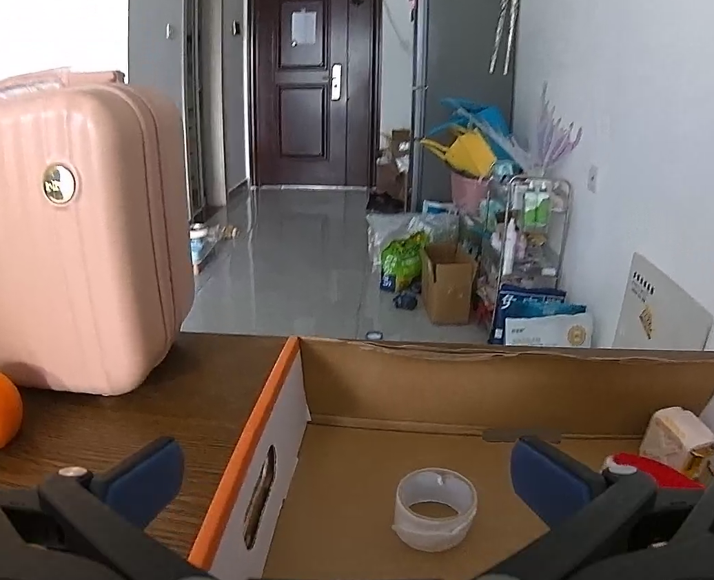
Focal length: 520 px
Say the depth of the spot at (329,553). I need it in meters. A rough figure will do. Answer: 0.25 m
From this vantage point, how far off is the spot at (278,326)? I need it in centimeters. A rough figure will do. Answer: 220 cm
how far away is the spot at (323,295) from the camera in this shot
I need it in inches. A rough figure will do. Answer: 98 in
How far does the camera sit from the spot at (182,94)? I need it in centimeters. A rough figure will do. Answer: 309 cm
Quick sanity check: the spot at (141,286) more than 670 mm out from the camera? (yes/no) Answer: no
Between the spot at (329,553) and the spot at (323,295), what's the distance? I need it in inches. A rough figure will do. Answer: 89 in
